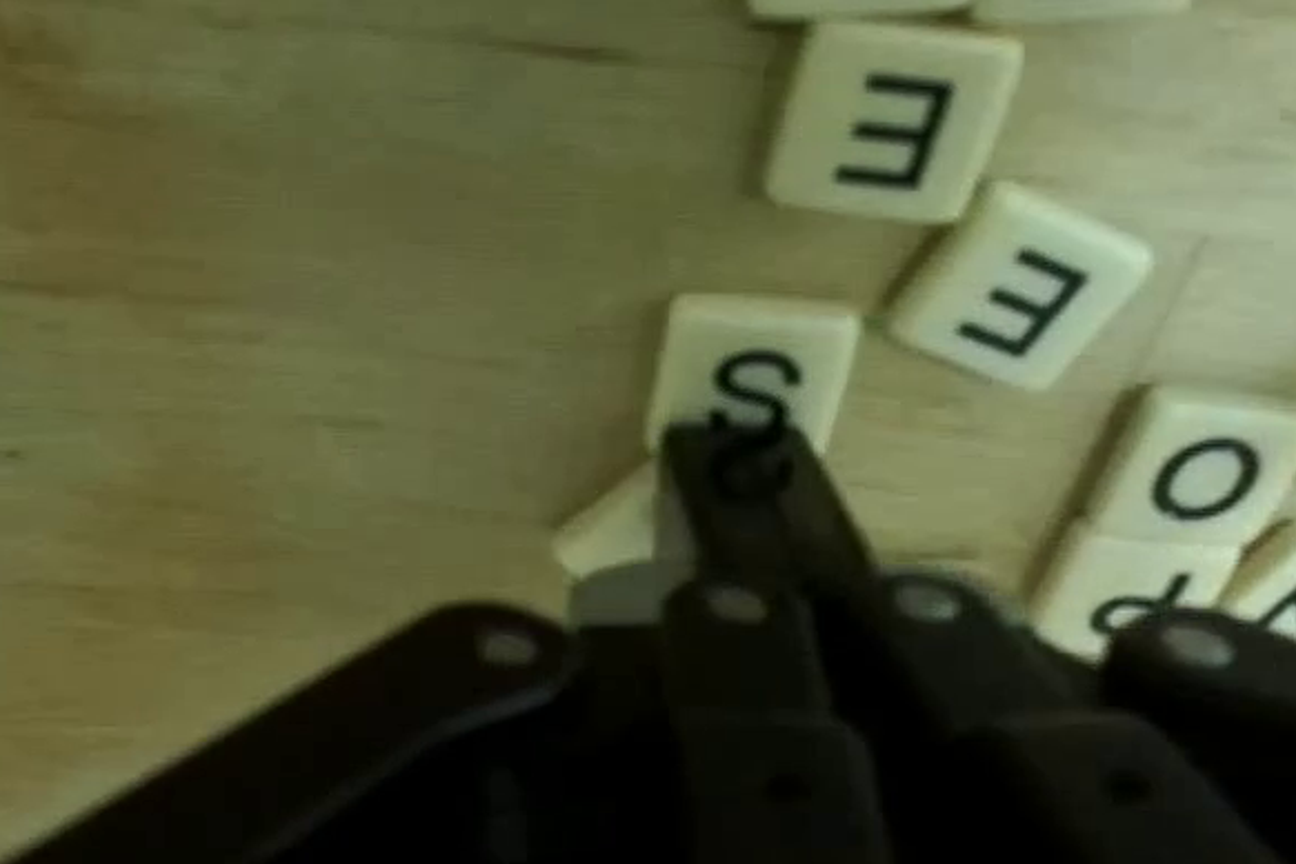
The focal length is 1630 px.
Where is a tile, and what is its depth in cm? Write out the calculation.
Location: (1008, 305)
Edge pixels: (981, 373), (1060, 202)
Apparent span = sqrt((1060 - 981)^2 + (373 - 202)^2) = 188 px
True span ≈ 1.9 cm
Distance from the camera = focal length * true span / apparent span = 1630 * 1.9 / 188 = 16.5 cm
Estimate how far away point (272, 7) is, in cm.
14.3
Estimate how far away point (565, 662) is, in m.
0.120
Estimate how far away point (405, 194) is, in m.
0.155
